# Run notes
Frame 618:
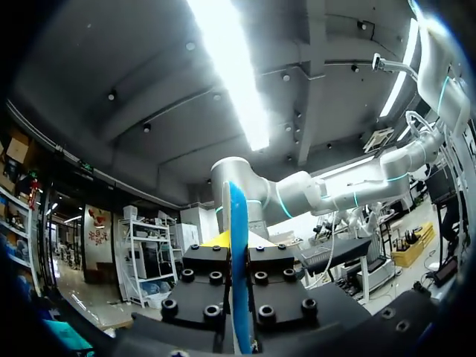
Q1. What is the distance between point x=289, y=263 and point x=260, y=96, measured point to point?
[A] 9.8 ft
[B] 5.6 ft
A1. [A]

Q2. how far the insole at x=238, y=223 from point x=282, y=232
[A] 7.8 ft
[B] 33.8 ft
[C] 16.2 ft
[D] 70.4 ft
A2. [C]

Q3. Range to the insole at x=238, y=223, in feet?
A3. 0.3 ft.

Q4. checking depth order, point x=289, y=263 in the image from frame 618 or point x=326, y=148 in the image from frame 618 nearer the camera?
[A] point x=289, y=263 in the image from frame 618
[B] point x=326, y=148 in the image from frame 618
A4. [A]

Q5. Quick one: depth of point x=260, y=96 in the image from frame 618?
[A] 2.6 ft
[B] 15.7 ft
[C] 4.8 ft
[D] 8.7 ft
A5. [D]

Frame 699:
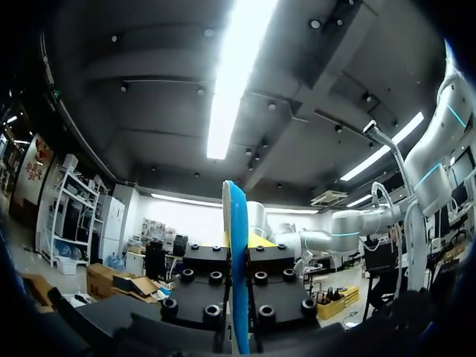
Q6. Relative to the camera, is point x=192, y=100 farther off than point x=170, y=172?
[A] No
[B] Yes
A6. [A]

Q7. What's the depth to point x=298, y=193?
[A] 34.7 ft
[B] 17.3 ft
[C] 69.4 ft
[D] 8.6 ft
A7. [B]

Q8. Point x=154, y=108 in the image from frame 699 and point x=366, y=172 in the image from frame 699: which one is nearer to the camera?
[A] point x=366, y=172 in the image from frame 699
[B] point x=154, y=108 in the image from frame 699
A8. [B]

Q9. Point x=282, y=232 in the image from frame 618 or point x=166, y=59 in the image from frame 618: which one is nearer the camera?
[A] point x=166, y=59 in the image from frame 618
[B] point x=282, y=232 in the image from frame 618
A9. [A]

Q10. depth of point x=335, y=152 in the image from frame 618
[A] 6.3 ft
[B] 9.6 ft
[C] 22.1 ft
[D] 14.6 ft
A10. [D]

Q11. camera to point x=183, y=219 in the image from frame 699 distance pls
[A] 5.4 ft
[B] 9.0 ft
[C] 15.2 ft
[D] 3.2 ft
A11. [C]

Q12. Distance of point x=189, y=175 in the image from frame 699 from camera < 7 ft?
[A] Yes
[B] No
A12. [B]

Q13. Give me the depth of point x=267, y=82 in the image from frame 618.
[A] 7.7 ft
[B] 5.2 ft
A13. [A]

